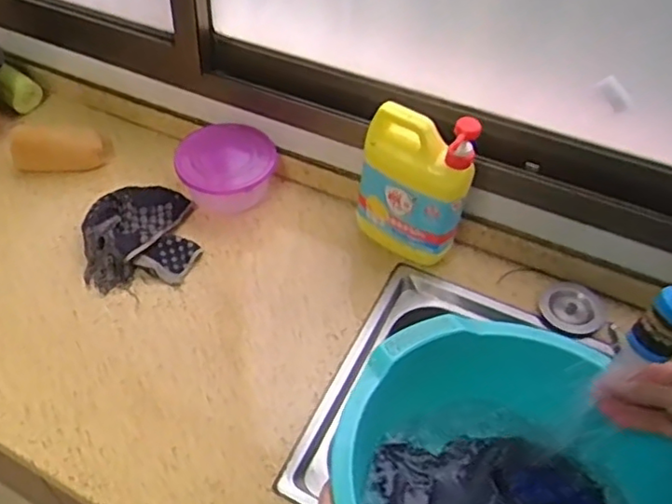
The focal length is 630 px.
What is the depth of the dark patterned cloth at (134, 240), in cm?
96.1
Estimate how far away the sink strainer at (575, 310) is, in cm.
86.4
